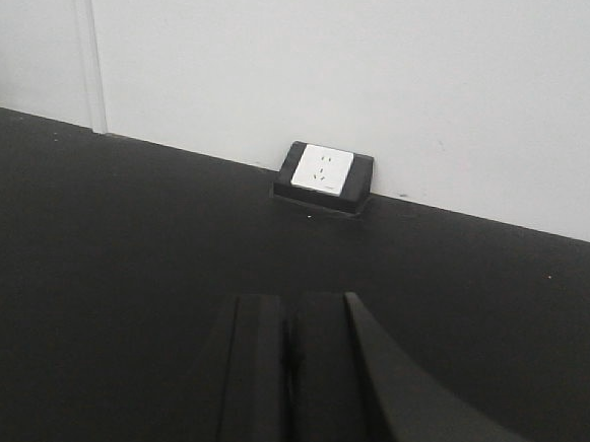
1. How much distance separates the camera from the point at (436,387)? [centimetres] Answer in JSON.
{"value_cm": 8}
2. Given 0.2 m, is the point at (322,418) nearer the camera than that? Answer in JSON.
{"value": true}
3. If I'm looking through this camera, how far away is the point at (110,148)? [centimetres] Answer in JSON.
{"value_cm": 94}
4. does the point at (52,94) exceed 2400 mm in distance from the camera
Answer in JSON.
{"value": false}
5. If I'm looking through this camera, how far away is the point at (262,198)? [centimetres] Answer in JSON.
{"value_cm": 80}
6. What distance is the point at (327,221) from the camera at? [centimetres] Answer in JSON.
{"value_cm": 75}
